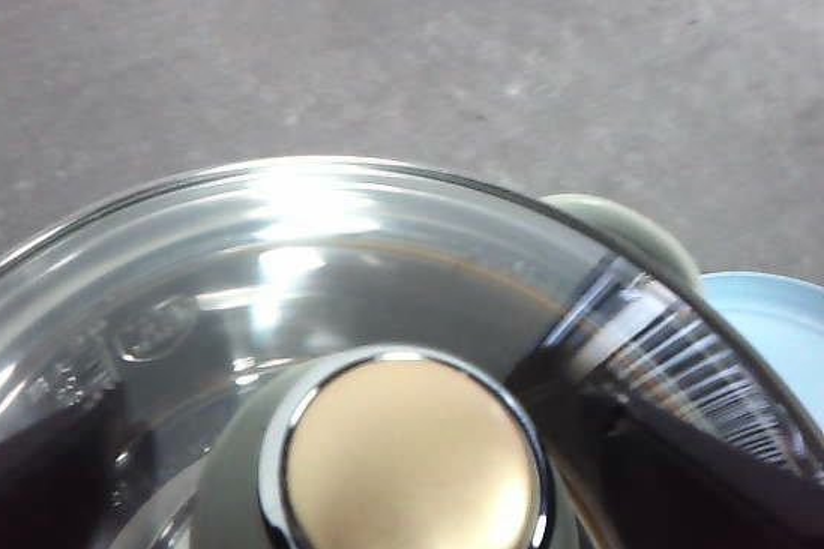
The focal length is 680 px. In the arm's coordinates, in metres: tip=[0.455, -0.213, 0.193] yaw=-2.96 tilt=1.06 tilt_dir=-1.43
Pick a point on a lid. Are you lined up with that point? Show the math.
Lid: at (128, 329)
Going straight down, the gripper lands at: (354, 401)
Gap right in the picture ≈ -0.062 m
Gap up in the picture ≈ 0.047 m
Picture right, in the arm's axes = (cos(yaw), sin(yaw)) = (cos(-2.96), sin(-2.96)) = (-0.984, -0.181)
Picture up, in the arm's axes = (-sin(yaw), cos(yaw)) = (0.181, -0.984)
Move = gap right · picture right + gap up · picture up = -0.062 · (-0.984, -0.181) + 0.047 · (0.181, -0.984) = (0.070, -0.035) m
Target = tip + move = (0.455, -0.213) + (0.070, -0.035) = (0.525, -0.248) m
Distance to move = √(0.070² + (-0.035)²) = 0.078 m
Lined up (within 0.02 m)? 0.078 ≥ 0.02, so no
